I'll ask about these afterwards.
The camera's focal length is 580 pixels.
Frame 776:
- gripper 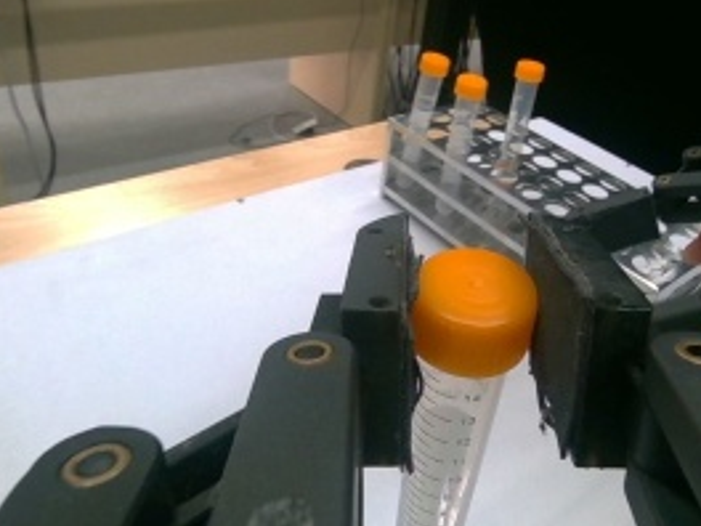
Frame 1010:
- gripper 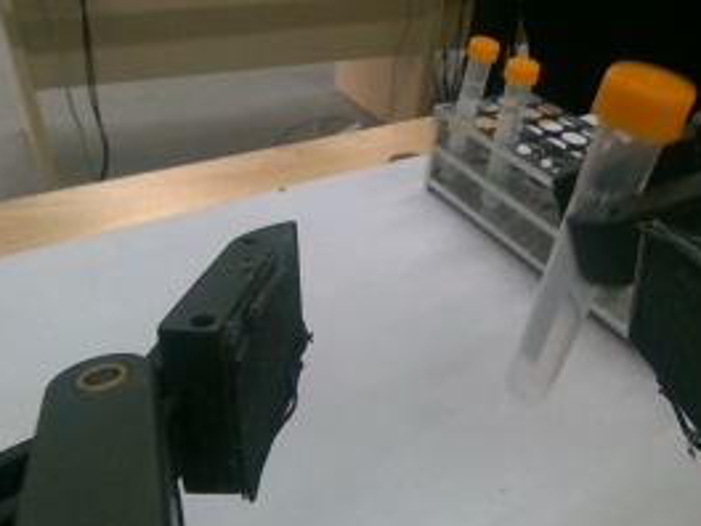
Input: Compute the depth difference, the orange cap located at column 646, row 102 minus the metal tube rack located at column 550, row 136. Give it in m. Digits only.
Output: -0.28
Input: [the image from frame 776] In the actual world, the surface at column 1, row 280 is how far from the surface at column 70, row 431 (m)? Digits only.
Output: 0.13
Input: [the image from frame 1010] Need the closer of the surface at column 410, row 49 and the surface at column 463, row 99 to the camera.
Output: surface at column 463, row 99
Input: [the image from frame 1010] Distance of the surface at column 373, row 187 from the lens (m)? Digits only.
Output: 0.48
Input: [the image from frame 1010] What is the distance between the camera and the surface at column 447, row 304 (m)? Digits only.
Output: 0.36
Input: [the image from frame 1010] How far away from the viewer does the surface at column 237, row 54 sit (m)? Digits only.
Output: 1.59
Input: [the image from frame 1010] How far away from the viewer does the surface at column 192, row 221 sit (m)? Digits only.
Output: 0.42
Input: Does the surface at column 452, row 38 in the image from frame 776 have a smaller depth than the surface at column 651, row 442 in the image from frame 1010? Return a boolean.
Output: False
